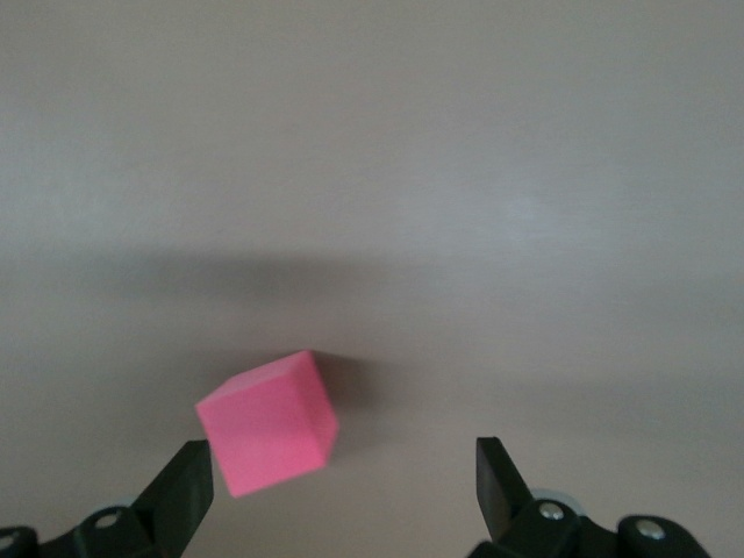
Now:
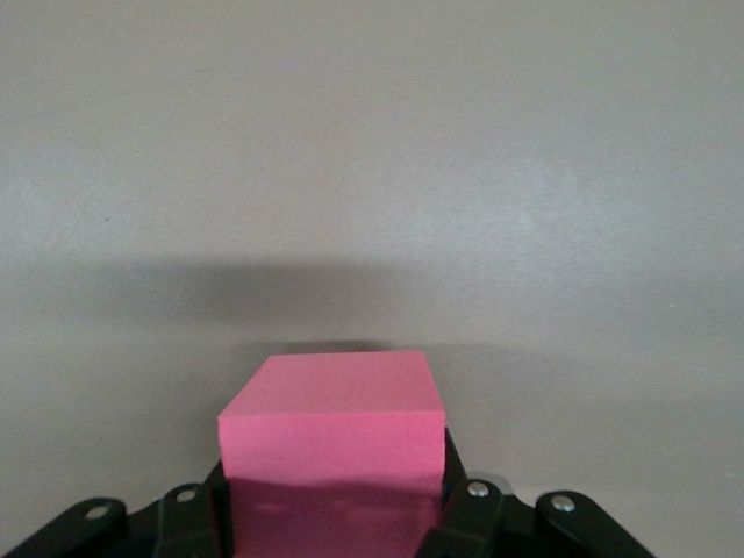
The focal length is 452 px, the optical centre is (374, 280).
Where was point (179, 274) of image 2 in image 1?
[280, 269]
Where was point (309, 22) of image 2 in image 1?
[383, 89]
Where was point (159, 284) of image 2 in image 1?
[265, 275]
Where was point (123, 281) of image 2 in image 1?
[238, 273]
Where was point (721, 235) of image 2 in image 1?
[672, 255]
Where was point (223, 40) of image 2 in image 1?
[319, 99]
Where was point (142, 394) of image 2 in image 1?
[249, 355]
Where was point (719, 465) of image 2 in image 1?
[662, 418]
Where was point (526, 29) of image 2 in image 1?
[539, 101]
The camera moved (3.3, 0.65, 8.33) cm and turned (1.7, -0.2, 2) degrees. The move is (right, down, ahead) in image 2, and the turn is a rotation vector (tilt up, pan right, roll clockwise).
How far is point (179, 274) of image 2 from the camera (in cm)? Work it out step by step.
Same point in image 1: (280, 269)
Lens distortion: small
Corrected for the turn = (280, 269) rotated by (-1.7, 0.2, -2) degrees = (282, 286)
Shift in x = 282 - 179 = 103 px
Pixels from centre = 282 - 374 = -92 px
Depth = (focal length · move right - pixels from centre · move ahead) / shift = (452 · 3.3 - (-92) · 8.33) / 103 = (1491.6 - (-766.36)) / 103 = 2257.96 / 103 = 21.9 cm
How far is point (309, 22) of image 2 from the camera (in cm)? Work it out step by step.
Same point in image 1: (383, 89)
Lens distortion: small
Corrected for the turn = (383, 89) rotated by (-1.7, 0.2, -2) degrees = (378, 104)
Shift in y = 104 - 22 = 82 px
Pixels from centre = 104 - 280 = -176 px
Depth = (focal length · move down - pixels from centre · move ahead) / shift = (452 · 0.65 - (-176) · 8.33) / 82 = (293.8 - (-1466.08)) / 82 = 1759.88 / 82 = 21.5 cm
